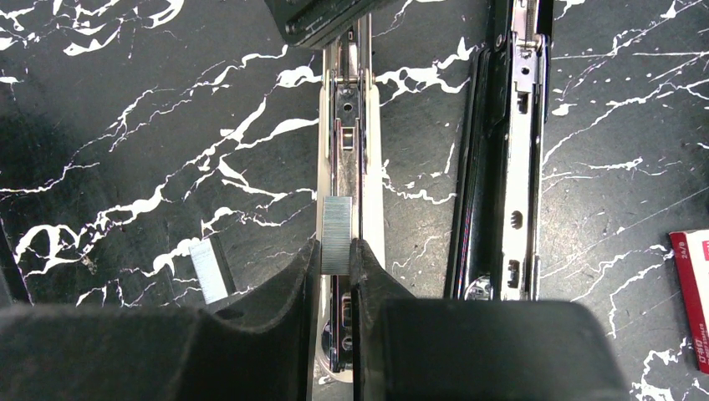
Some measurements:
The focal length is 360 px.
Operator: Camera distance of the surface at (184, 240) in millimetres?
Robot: Roughly 196 mm.
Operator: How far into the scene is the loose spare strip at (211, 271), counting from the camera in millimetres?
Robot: Roughly 185 mm.
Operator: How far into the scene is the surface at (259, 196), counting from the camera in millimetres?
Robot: Roughly 196 mm.
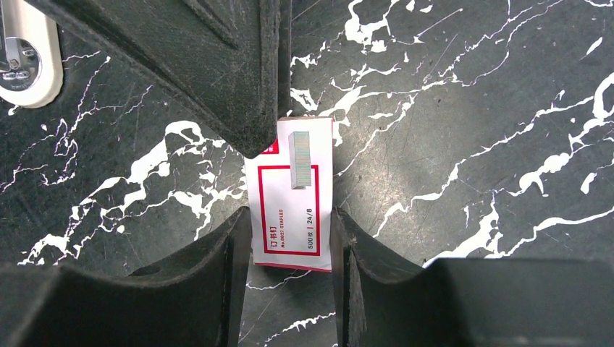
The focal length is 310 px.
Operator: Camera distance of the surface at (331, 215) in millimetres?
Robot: Roughly 138 mm.
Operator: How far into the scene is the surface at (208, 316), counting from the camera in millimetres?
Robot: Roughly 74 mm.
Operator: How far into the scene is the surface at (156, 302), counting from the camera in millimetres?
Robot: Roughly 49 mm.
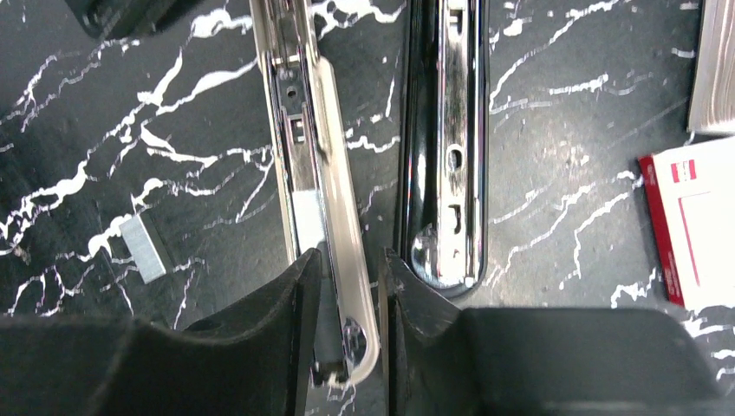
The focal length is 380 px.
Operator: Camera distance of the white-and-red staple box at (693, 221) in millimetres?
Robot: Roughly 159 mm.
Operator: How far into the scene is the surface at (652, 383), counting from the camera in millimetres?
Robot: Roughly 30 mm.
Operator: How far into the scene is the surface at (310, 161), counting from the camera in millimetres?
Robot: Roughly 155 mm.
